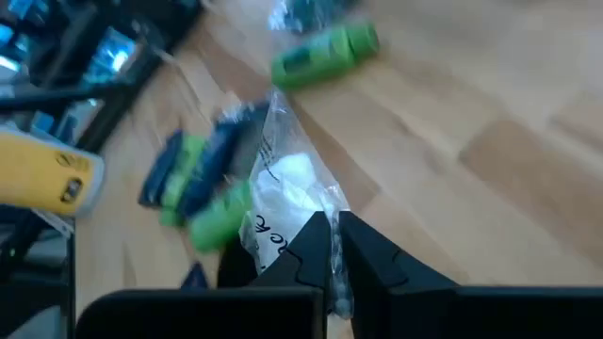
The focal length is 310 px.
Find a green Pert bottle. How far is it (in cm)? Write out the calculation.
Location: (334, 52)
Edges: (273, 83), (375, 32)
Size in pixels = √((375 - 273)² + (83 - 32)²) = 114 px
True size ≈ 9.9 cm
Distance from the camera = focal length × true size / size in pixels = 310 × 9.9 / 114 = 26.9 cm
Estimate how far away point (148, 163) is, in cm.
41.8
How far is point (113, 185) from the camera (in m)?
0.458
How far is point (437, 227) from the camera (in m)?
0.181
